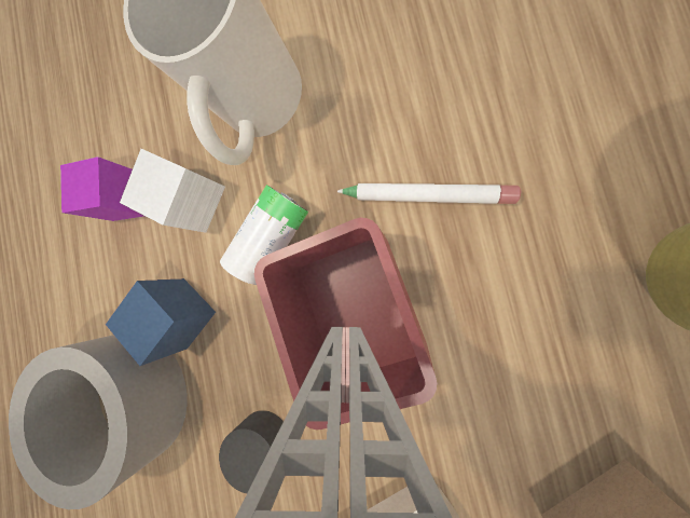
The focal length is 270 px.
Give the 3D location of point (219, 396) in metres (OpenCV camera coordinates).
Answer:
(-0.097, 0.107, 0.212)

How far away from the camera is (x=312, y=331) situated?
0.593 feet

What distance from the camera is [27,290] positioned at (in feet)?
0.859

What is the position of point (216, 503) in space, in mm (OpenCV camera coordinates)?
(-99, 187, 210)

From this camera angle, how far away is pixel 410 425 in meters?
0.181

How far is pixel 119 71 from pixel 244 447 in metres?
0.329

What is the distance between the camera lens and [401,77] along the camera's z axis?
7.48 inches

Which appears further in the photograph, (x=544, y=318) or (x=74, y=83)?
(x=74, y=83)

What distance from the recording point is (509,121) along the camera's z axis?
0.570 ft

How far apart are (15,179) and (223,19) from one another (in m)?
0.304

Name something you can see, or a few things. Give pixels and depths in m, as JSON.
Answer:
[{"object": "bin", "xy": [345, 302], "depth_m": 0.190}, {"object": "marker", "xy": [436, 192], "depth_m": 0.171}, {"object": "battery", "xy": [263, 233], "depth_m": 0.174}, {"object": "block", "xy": [159, 318], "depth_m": 0.179}, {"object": "cap", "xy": [248, 448], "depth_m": 0.179}, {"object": "mug", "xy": [220, 65], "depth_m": 0.143}]

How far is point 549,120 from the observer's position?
6.65 inches

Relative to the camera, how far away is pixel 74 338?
247 millimetres

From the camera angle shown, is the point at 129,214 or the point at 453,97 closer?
the point at 453,97

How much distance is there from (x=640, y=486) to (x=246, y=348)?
0.789 feet

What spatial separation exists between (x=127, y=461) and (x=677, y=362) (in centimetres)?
33.1

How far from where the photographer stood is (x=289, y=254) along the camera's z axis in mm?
144

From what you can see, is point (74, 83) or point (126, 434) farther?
point (74, 83)
